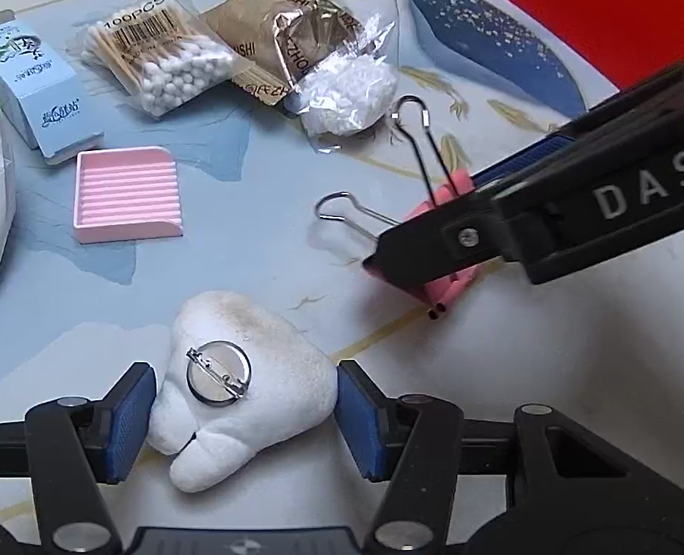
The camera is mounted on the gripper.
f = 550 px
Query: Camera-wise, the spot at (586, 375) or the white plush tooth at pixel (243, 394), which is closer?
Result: The white plush tooth at pixel (243, 394)
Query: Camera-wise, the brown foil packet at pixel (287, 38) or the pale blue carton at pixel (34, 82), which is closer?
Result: The pale blue carton
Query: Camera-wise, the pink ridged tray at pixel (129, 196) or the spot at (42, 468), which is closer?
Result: The spot at (42, 468)
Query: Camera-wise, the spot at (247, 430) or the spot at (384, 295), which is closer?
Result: The spot at (247, 430)
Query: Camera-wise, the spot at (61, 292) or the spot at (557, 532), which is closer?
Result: The spot at (557, 532)
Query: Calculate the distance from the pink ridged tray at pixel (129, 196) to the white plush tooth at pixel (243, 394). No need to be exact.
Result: 11 centimetres
